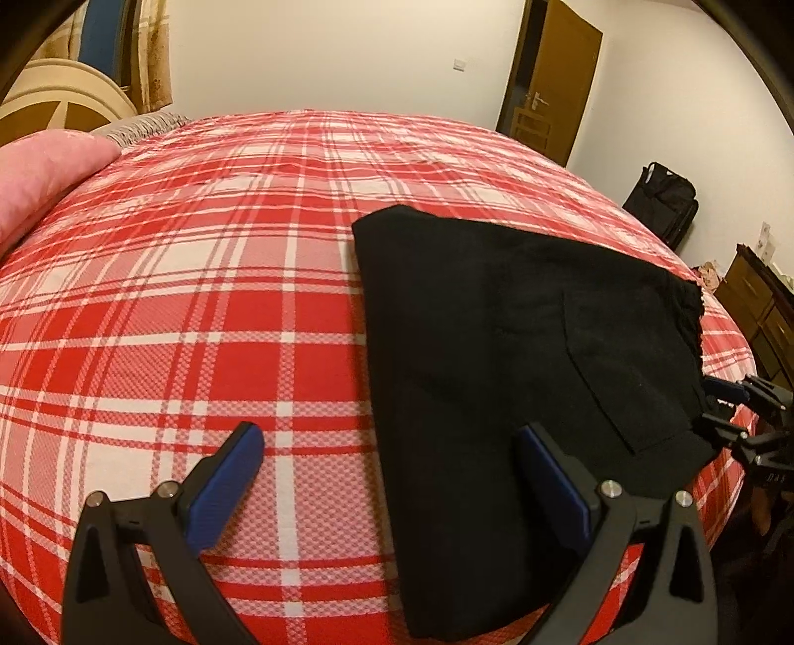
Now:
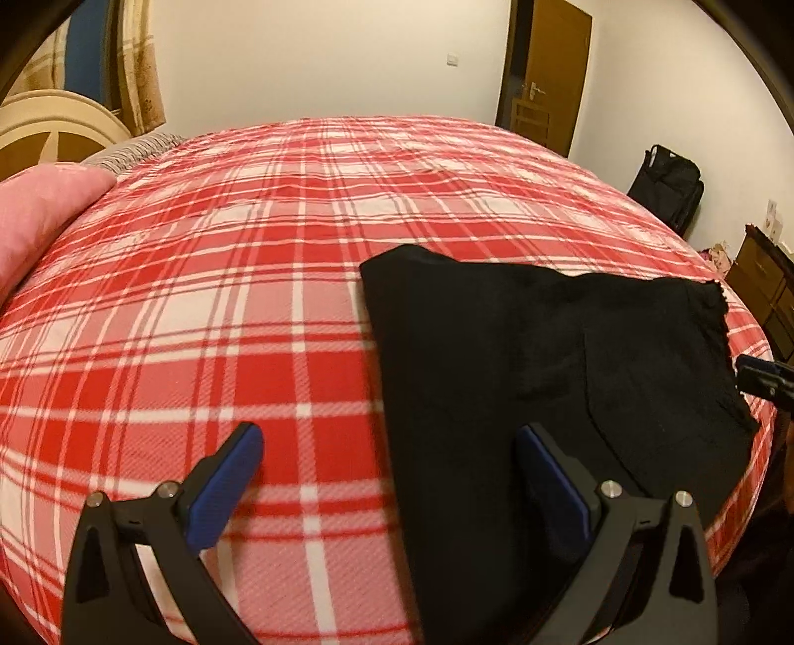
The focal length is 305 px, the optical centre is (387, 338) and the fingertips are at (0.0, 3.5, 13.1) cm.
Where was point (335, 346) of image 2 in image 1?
[322, 288]
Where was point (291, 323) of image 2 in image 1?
[283, 268]
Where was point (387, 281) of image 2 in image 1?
[376, 231]
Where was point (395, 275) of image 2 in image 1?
[384, 225]
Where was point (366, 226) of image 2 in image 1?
[360, 201]
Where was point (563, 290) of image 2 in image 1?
[546, 253]
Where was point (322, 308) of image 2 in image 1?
[313, 259]
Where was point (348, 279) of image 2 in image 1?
[339, 239]
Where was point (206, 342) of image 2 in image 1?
[202, 280]
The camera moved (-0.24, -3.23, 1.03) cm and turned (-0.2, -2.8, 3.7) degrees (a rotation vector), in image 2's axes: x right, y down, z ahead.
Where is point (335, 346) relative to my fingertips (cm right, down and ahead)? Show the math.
In image 1: (322, 288)
Lens distortion: small
Without the rotation = (322, 288) rotated by (0.2, 2.8, -3.7) degrees = (334, 291)
Disparity in y = 291 - 346 = -55 px
Pixels from centre = 291 - 338 = -47 px
Depth = (focal length * move down - pixels from centre * move ahead) / disparity = (305 * (-3.23) - (-47) * 1.03) / (-55) = (-985.15 - (-48.41)) / (-55) = -936.74 / (-55) = 17.0 cm
Right of the camera = (x - centre x) * depth / focal length = (335 - 387) * 17.0 / 305 = -2.9 cm
Down from the camera = (y - centre y) * depth / focal length = (346 - 338) * 17.0 / 305 = 0.4 cm
Offset = (right, down, depth) - fingertips = (-2.9, 0.4, 17.0) - (0.0, 3.5, 13.1) = (-2.9, -3.1, 3.9) cm
Between the fingers? no
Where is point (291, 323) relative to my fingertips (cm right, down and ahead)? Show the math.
In image 1: (283, 268)
Lens distortion: too large to triangulate
Depth ≈ 17.6 cm
Right of the camera ≈ -5.8 cm
Down from the camera ≈ -0.9 cm
Offset = (right, down, depth) - fingertips = (-5.8, -0.9, 17.6) - (0.0, 3.5, 13.1) = (-5.8, -4.4, 4.5) cm
Between the fingers? no
